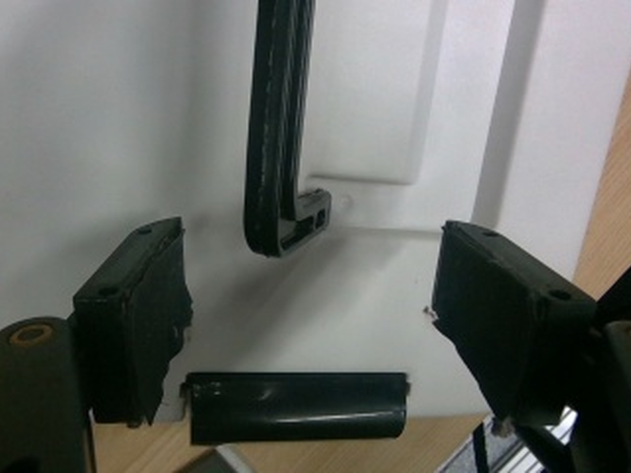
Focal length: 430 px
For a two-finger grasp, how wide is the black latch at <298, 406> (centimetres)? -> Best guess: 2.1 cm.
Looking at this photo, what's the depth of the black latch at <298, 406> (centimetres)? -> Its depth is about 13.1 cm.
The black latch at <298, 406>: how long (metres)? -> 0.067 m or so.
